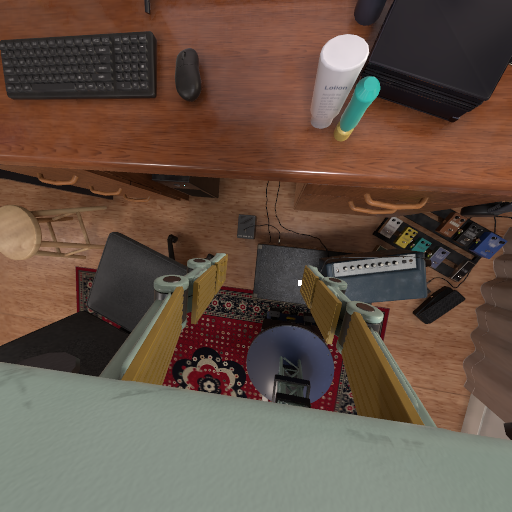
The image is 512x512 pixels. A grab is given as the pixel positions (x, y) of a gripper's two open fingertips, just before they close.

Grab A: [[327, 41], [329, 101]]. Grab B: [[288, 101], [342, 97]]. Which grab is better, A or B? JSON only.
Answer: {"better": "A", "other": "misses"}

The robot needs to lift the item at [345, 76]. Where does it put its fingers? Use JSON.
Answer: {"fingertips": [[309, 77], [368, 65]]}

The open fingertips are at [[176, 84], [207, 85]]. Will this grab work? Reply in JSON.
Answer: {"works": true}

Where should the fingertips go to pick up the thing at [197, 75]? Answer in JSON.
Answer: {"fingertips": [[174, 86], [209, 85]]}

